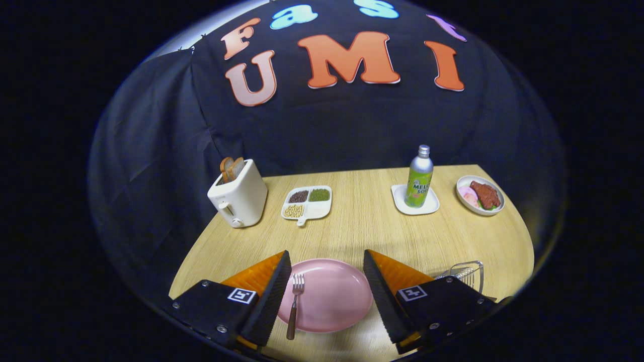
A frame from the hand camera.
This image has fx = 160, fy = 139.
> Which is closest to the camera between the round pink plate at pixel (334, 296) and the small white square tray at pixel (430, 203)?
Pretty sure it's the round pink plate.
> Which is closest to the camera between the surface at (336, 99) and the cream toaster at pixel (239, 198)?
Pretty sure it's the cream toaster at pixel (239, 198).
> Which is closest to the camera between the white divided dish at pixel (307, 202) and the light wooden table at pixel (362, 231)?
Pretty sure it's the light wooden table.
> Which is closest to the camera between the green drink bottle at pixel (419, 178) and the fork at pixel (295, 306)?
Pretty sure it's the fork.
